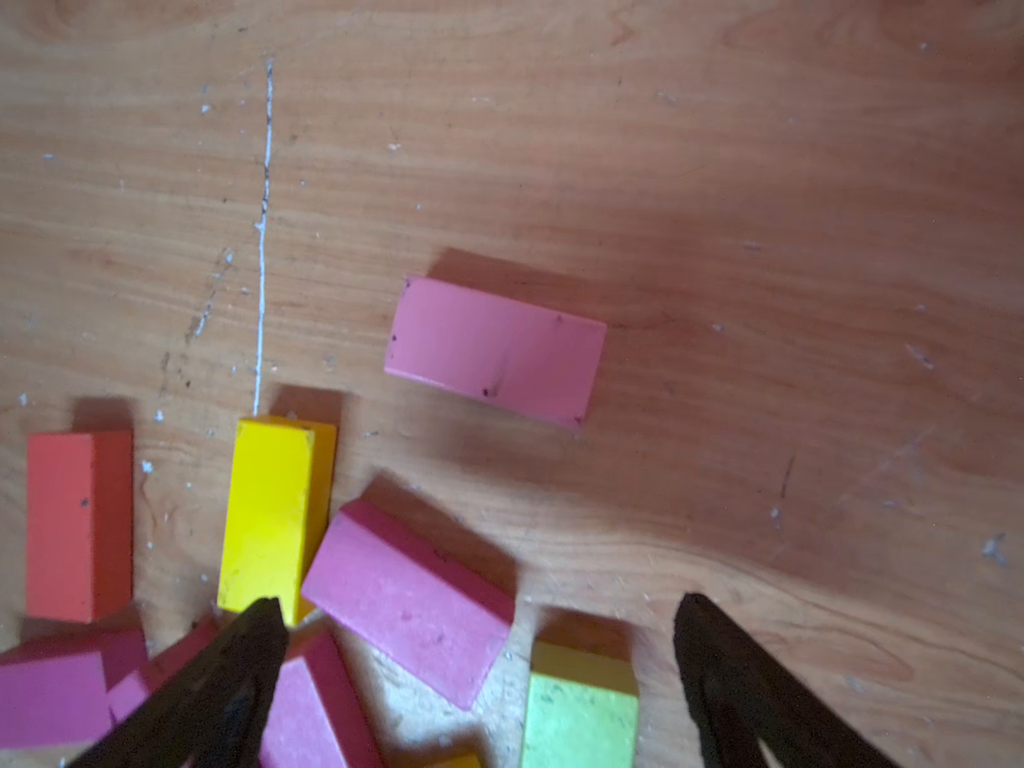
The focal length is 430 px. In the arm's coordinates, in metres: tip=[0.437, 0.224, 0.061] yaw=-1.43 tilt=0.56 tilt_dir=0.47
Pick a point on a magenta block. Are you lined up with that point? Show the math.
Magenta block: pixel (406, 599)
Where the gripper would land: (511, 557)
Offset right in the image ≈ -0.029 m
Offset up in the image ≈ -0.008 m
Image right, in the arm's axes = (cos(yaw), sin(yaw)) = (cos(-1.43), sin(-1.43)) = (0.140, -0.990)
Image up, in the arm's axes = (-sin(yaw), cos(yaw)) = (0.990, 0.140)
Move = offset right × image right + offset up × image up = -0.029 × (0.140, -0.990) + (-0.008) × (0.990, 0.140) = (-0.012, 0.028) m
Target = tip + move = (0.437, 0.224) + (-0.012, 0.028) = (0.425, 0.252) m
Length of the move = √((-0.012)² + 0.028²) = 0.030 m
Lined up (within 0.02 m)? 0.030 ≥ 0.02, so no
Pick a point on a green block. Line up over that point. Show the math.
Green block: pixel (579, 704)
Where the gripper would land: (511, 557)
Offset right in the image ≈ 0.021 m
Offset up in the image ≈ -0.031 m
Image right, in the arm's axes = (cos(yaw), sin(yaw)) = (cos(-1.43), sin(-1.43)) = (0.140, -0.990)
Image up, in the arm's axes = (-sin(yaw), cos(yaw)) = (0.990, 0.140)
Move = offset right × image right + offset up × image up = 0.021 × (0.140, -0.990) + (-0.031) × (0.990, 0.140) = (-0.028, -0.025) m
Target = tip + move = (0.437, 0.224) + (-0.028, -0.025) = (0.409, 0.199) m
Length of the move = √((-0.028)² + (-0.025)²) = 0.038 m
Lined up already (within 0.02 m)? 0.038 ≥ 0.02, so no
